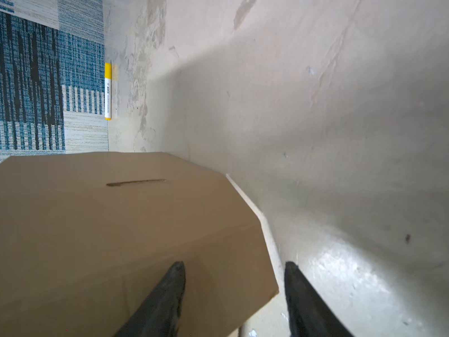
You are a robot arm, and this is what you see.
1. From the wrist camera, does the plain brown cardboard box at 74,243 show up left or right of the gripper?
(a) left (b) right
a
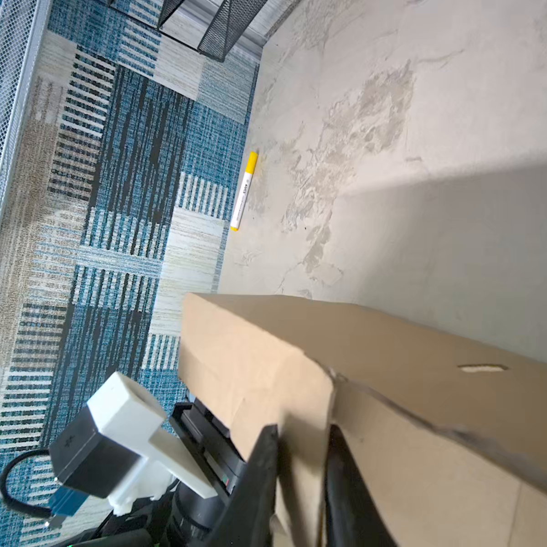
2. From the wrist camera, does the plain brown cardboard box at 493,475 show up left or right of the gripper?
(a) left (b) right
b
